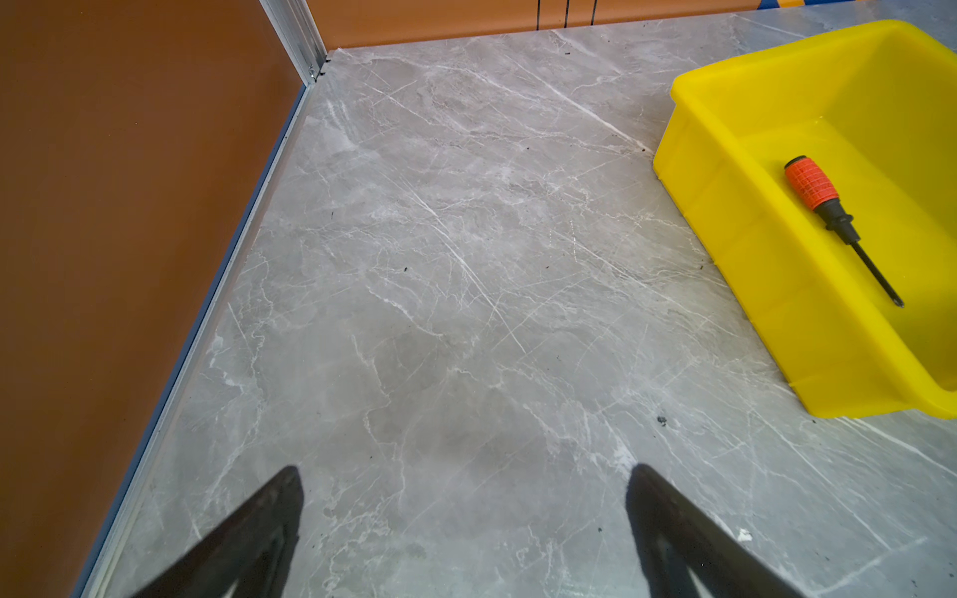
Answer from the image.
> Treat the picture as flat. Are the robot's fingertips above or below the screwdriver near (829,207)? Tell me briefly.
In the picture, the robot's fingertips are below the screwdriver near (829,207).
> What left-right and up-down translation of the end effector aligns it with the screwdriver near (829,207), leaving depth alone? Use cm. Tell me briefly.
27.7 cm to the right and 2.8 cm up should do it.
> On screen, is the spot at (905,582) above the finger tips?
No.
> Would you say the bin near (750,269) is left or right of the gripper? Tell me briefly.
Right!
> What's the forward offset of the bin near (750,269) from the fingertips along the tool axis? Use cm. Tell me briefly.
Approx. 14.6 cm.
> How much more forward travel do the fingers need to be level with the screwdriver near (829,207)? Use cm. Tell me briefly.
19.0 cm from the fingertips.
